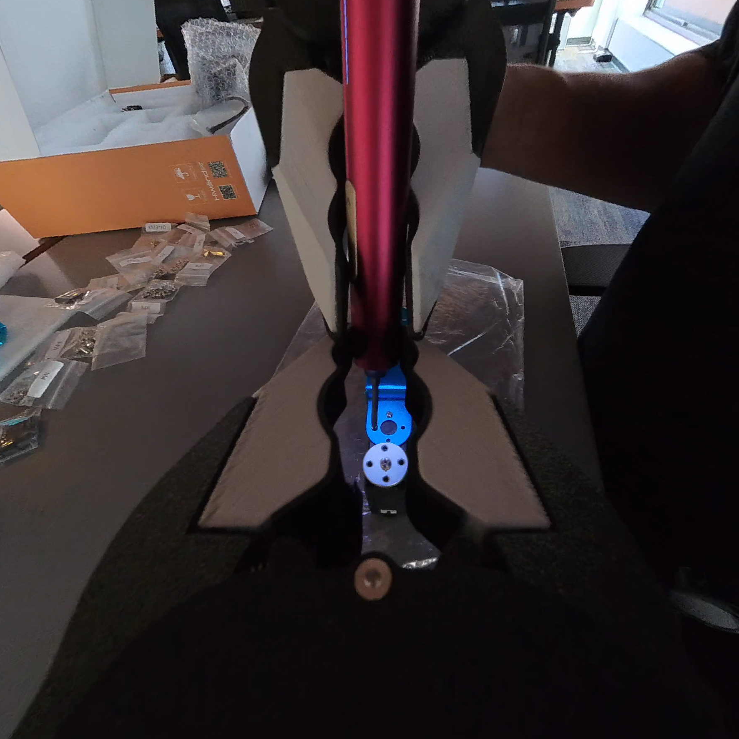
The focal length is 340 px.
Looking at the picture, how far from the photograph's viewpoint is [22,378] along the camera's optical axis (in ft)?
0.89

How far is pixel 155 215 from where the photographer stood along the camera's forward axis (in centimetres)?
40.9

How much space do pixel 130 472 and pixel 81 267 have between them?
290mm

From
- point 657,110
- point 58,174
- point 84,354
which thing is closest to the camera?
point 657,110

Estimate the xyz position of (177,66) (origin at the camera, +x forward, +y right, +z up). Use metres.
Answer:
(1.831, -1.046, 1.661)

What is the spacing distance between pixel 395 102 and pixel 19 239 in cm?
57.6

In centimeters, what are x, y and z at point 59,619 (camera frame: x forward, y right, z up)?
(17.2, -15.1, -12.2)

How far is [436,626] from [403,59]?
0.387 feet

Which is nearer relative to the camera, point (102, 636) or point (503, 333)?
point (102, 636)

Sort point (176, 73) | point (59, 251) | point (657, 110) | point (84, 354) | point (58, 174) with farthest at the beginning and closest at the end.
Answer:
1. point (176, 73)
2. point (59, 251)
3. point (58, 174)
4. point (84, 354)
5. point (657, 110)

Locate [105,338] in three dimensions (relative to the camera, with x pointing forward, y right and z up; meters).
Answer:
(0.293, -0.225, 0.027)

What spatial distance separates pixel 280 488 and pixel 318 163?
105mm

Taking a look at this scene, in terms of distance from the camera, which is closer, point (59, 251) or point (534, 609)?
point (534, 609)

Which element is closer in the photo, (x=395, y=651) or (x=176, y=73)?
(x=395, y=651)

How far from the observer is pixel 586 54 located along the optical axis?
3.81 metres

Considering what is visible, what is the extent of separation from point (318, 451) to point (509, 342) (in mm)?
216

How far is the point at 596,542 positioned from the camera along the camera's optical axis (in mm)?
60

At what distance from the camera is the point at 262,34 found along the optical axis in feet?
0.42

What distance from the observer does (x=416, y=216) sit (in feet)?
0.36

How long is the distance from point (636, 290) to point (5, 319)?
529 millimetres

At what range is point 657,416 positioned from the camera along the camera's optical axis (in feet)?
0.66

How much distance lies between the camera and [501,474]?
72 millimetres

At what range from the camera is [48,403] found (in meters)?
0.26
